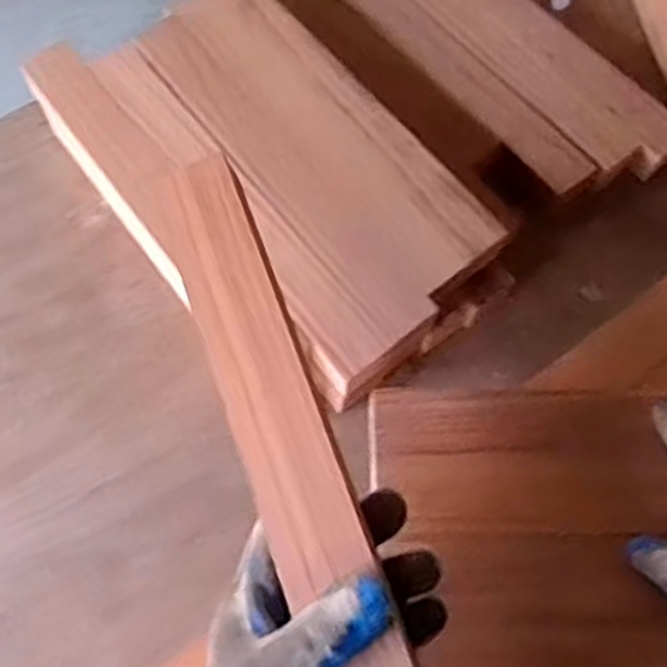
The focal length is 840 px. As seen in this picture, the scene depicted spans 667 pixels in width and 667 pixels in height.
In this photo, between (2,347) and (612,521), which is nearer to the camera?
(612,521)

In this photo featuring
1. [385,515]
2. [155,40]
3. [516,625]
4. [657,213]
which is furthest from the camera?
[657,213]

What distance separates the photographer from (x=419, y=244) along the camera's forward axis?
0.684 meters

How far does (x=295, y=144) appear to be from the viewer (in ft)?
2.326

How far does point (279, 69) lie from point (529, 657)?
19.62 inches

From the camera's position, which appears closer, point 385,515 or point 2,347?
point 385,515

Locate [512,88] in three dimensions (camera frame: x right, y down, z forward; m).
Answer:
(0.175, -0.242, 0.804)

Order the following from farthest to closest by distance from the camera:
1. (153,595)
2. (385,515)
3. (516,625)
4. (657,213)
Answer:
(657,213)
(153,595)
(516,625)
(385,515)

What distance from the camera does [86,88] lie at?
71.7 centimetres

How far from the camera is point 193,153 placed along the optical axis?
2.292 ft

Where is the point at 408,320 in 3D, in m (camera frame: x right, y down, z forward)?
(0.058, -0.013, 0.668)

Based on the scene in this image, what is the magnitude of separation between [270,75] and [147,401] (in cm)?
30.6

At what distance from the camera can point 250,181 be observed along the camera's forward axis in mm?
694

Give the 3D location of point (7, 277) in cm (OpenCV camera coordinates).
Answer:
(-29.6, -5.3, 74.6)

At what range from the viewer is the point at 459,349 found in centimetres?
75.0

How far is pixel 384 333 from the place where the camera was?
2.173ft

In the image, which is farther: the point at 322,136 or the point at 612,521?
the point at 322,136

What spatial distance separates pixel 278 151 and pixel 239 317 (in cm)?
27.9

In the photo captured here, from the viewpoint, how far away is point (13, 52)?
169.7 cm

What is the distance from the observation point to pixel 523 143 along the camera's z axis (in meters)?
0.785

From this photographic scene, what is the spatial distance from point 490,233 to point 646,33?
1.175ft

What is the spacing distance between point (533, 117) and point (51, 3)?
136.5cm

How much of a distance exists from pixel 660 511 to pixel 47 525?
450 mm
